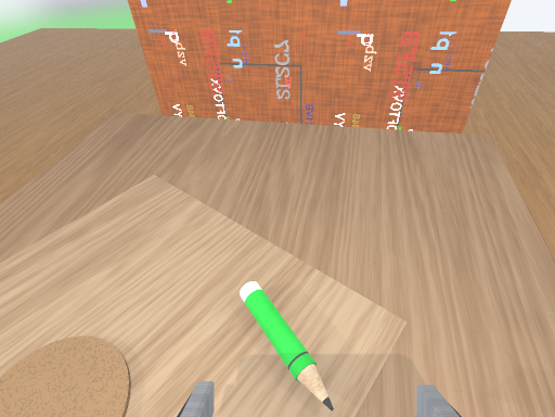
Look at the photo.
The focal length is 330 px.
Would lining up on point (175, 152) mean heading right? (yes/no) no
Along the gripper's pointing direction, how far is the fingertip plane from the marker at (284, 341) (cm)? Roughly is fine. The marker at (284, 341): 7 centimetres.
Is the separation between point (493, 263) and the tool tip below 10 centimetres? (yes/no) no
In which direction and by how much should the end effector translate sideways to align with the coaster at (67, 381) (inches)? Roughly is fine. 6 inches left, approximately.
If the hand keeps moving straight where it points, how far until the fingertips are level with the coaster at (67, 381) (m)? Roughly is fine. Approx. 0.06 metres.
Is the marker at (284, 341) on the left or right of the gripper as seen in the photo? The answer is left.
